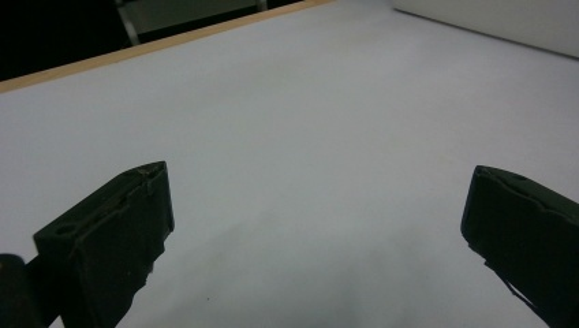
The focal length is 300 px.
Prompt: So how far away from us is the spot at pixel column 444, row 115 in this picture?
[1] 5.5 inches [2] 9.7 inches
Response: 2

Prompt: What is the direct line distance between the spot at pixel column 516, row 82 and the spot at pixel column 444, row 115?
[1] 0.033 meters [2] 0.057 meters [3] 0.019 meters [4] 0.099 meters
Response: 4

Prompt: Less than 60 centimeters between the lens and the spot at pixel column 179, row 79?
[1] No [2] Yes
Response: 2

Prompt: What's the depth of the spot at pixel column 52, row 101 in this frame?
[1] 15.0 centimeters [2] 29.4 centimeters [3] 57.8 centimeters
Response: 2

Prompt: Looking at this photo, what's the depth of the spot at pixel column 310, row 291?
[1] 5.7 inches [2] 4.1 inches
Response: 1

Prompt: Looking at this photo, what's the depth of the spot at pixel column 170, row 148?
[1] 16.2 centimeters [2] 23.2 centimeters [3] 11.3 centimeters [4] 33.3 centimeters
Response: 2

